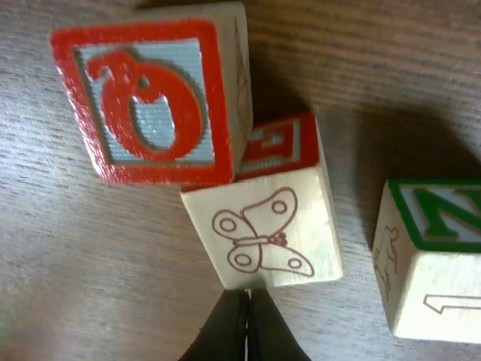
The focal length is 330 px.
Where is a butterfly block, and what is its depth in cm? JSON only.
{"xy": [262, 216], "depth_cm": 6.8}
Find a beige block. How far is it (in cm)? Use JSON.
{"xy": [464, 295], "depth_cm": 7.1}
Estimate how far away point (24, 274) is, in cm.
14.0
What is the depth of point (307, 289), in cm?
12.0
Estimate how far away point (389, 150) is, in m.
0.087
